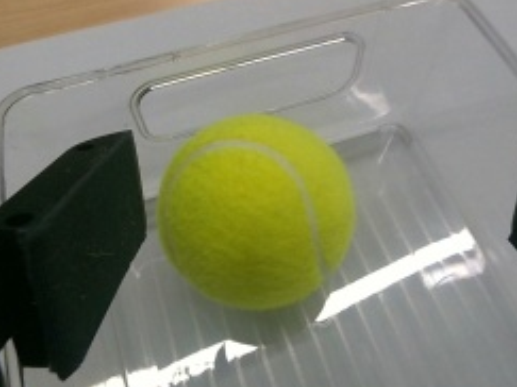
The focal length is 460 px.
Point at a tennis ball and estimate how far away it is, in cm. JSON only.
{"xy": [256, 211], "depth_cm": 14.0}
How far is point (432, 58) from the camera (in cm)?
22.1
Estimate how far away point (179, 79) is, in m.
0.154
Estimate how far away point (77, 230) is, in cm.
7.5
